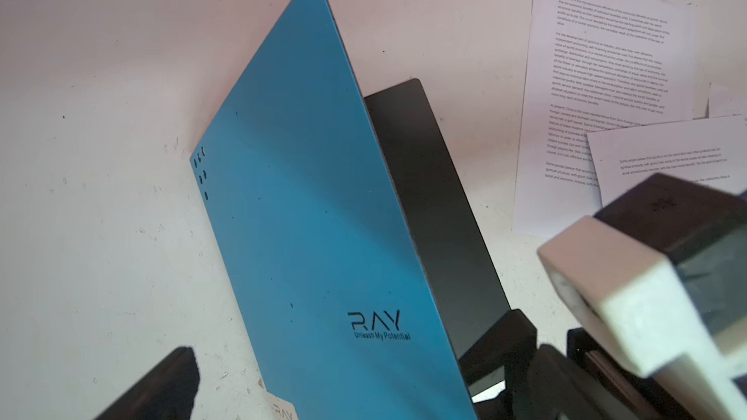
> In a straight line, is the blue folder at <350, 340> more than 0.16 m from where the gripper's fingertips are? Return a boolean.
false
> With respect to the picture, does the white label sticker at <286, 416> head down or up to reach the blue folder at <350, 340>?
up
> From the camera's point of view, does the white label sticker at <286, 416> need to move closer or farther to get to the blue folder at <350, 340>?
closer
